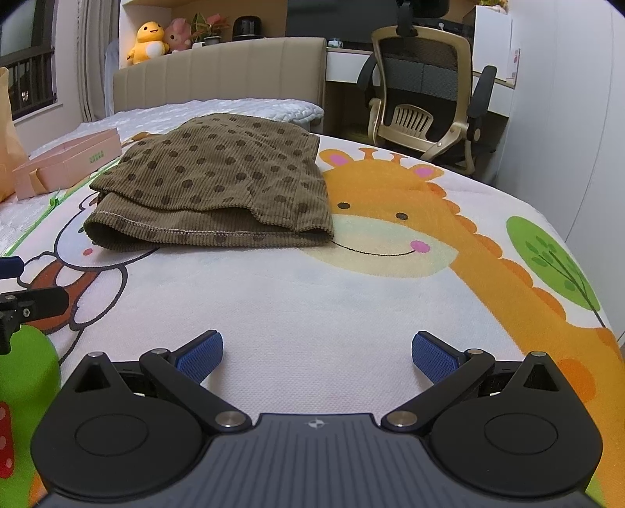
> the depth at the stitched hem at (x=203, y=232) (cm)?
22.7 cm
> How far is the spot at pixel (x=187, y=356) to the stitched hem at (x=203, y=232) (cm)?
15.2 cm
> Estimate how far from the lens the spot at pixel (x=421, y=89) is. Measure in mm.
1071 mm
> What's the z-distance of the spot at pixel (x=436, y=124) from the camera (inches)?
37.1 in
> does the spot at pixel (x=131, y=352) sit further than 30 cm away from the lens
no
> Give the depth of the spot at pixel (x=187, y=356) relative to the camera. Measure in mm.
95 mm
